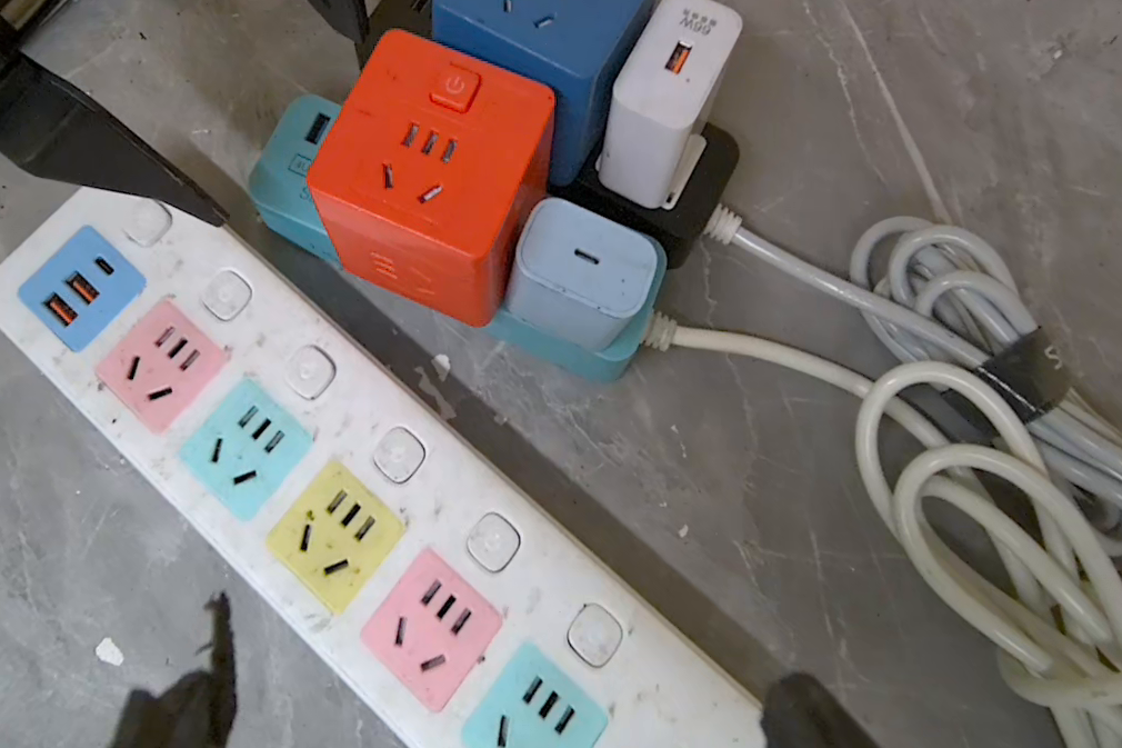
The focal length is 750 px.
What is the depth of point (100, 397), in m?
0.26
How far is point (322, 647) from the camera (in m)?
0.23
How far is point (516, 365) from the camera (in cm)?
29.6
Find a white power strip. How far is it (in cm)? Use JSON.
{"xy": [590, 735], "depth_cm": 22.9}
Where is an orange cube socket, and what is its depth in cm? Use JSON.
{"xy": [428, 179], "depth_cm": 21.8}
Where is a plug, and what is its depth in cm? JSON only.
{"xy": [664, 91], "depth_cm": 24.2}
